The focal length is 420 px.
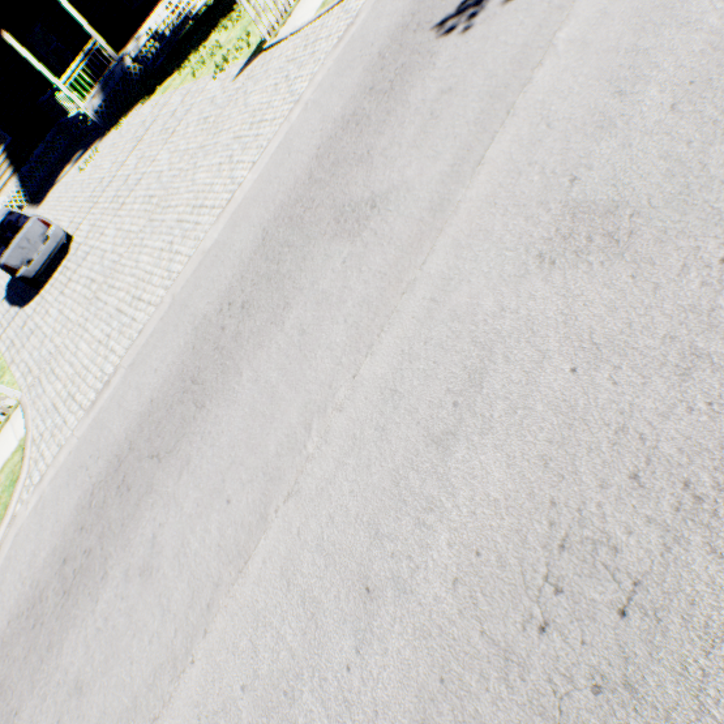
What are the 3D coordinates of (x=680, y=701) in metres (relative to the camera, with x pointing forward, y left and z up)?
(2.05, -1.55, -1.66)

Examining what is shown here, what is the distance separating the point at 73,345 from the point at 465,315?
832 cm

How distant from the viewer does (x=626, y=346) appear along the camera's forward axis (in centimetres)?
297

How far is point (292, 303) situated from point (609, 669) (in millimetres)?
4362

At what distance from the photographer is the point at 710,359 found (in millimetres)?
2690

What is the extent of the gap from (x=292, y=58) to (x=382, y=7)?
224 cm

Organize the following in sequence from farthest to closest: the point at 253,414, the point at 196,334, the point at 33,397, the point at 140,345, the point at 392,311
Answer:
the point at 33,397 > the point at 140,345 > the point at 196,334 > the point at 253,414 > the point at 392,311

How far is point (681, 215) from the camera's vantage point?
127 inches

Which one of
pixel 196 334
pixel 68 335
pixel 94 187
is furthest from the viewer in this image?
pixel 94 187

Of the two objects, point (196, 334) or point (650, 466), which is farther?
point (196, 334)

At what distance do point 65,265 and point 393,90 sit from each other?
1051 cm

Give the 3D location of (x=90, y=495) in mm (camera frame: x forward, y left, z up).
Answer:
(5530, 3775, -1854)

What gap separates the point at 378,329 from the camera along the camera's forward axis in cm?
422

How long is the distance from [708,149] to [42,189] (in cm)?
2605

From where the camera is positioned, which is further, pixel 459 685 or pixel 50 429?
pixel 50 429

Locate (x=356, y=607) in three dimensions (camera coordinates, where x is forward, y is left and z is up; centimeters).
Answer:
(302, 4, -183)

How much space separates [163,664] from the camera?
3620mm

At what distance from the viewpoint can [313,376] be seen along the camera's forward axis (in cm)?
438

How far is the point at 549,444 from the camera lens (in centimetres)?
291

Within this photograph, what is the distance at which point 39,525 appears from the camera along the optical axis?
19.3 ft

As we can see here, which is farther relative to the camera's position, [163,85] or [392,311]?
[163,85]

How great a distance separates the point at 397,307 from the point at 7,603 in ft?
21.7

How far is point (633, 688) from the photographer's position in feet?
7.03
